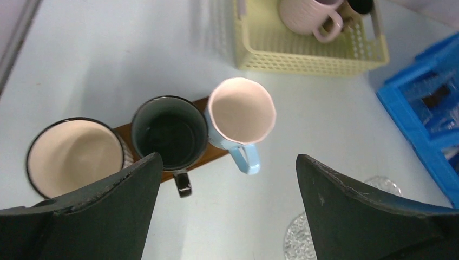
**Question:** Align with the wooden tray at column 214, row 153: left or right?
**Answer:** left

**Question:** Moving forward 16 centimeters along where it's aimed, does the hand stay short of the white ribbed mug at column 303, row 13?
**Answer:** Yes.

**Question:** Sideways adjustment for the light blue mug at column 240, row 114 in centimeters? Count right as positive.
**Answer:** 1.6

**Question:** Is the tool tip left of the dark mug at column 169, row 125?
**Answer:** No.

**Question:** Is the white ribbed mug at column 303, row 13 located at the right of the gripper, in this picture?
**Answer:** Yes.

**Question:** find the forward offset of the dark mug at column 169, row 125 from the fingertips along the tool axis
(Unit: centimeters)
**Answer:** 15.0

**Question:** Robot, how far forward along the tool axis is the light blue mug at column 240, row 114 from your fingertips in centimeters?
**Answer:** 16.8

